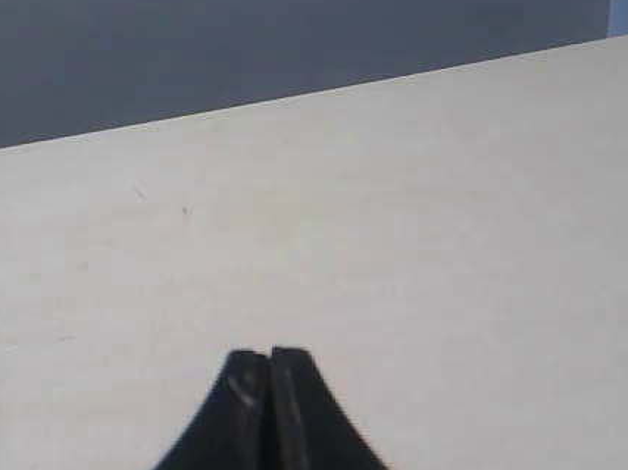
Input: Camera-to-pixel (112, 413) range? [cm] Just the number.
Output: 35.7
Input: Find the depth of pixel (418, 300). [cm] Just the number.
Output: 39.3
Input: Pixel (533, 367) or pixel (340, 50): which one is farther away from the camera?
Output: pixel (340, 50)
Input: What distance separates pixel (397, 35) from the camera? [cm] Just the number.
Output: 91.7
